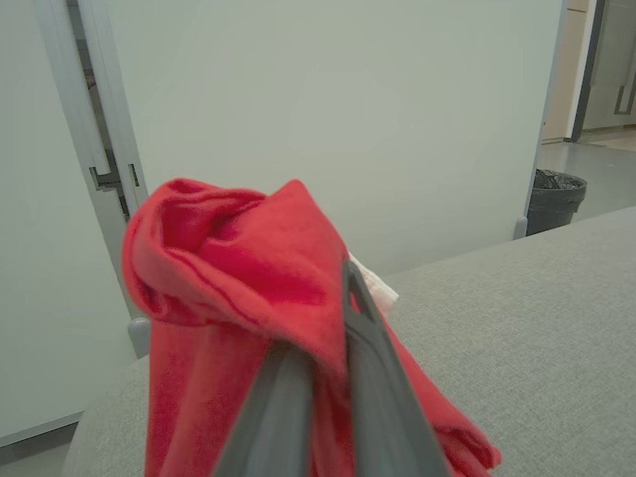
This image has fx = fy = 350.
How far back from the lens is the black bin at (556,193)? Reply in plain English. -> Roughly 102.7 cm.
Which object has the greater depth, pixel (347,10) or pixel (606,141)? Reply in plain English. -> I think pixel (606,141).
What distance is there between pixel (466,265) and the black bin at (556,193)? Reply in plain English. -> Estimated: 78.8 cm.
i need the depth for pixel (354,75)
Reply in plain English. -> About 64.0 cm.
What is the depth separation between pixel (294,380) and pixel (1,467), the farther of the two? Reply in plain English. -> Around 52.1 cm deeper.
From where this photo was taken, how far away is pixel (485,155)? Reply in plain English. -> That's 85.9 cm.
